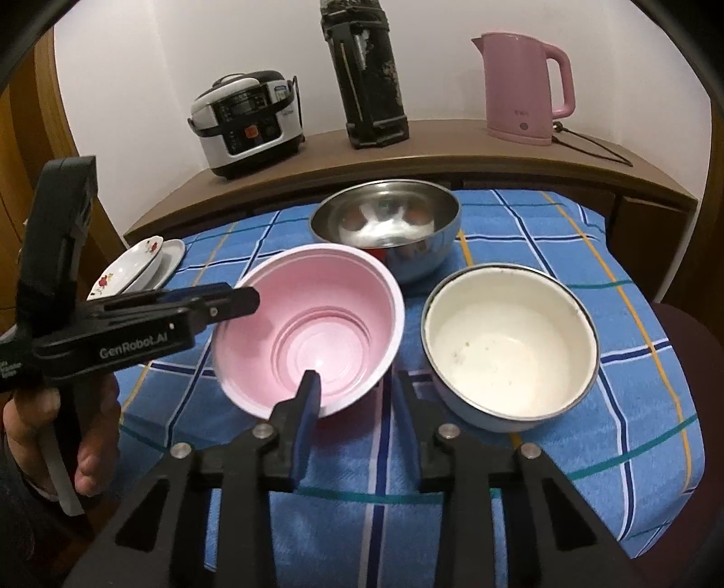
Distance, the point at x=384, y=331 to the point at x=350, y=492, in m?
0.094 m

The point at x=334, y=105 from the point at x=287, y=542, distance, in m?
0.853 m

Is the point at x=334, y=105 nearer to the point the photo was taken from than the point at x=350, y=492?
No

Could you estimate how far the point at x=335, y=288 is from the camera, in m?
0.184 m

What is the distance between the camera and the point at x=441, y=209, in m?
0.223 m

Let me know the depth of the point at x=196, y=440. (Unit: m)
0.160 m

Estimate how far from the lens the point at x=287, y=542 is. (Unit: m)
0.109 m

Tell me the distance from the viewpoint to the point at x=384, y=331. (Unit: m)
0.159 m

